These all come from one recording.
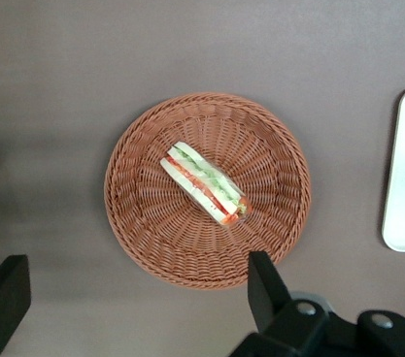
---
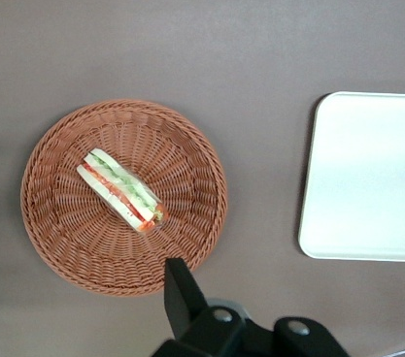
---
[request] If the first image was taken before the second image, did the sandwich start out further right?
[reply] Yes.
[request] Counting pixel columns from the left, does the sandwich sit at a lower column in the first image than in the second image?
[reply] No.
